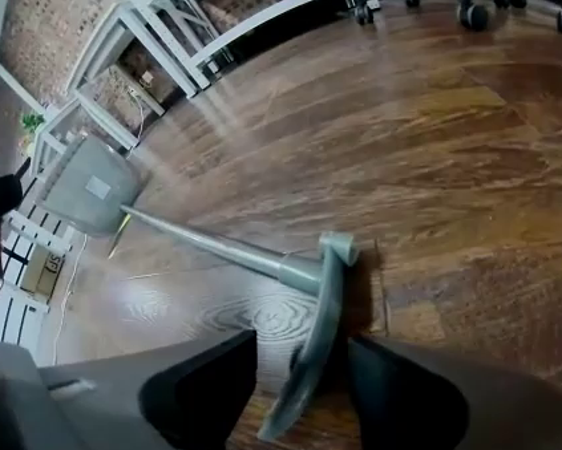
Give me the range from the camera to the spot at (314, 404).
88 millimetres.
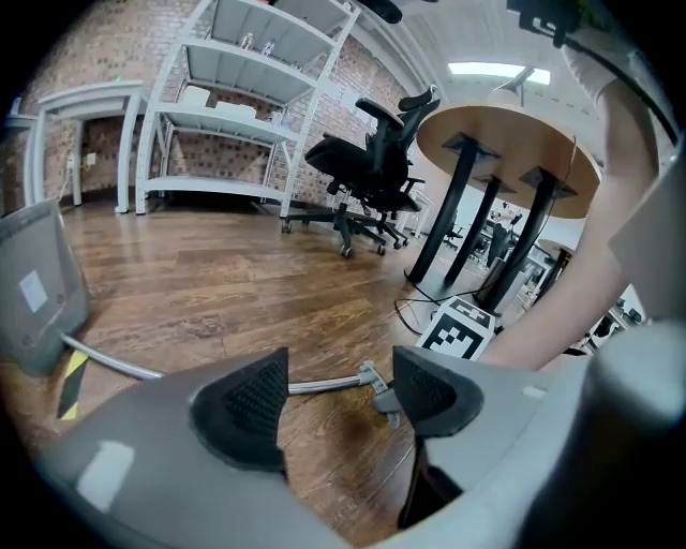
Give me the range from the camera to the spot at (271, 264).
528 millimetres.
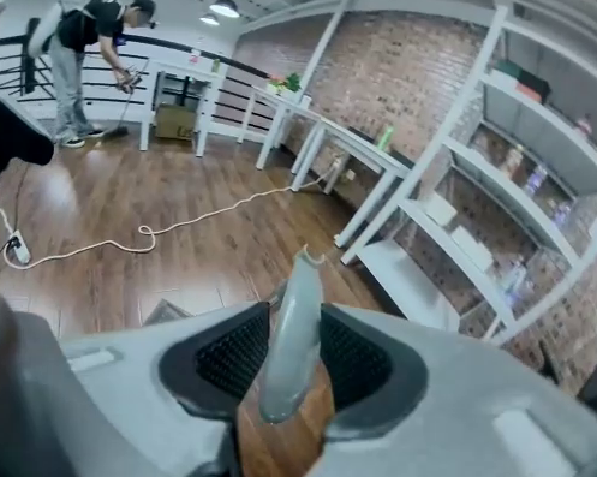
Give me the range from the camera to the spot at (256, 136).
2409 millimetres.
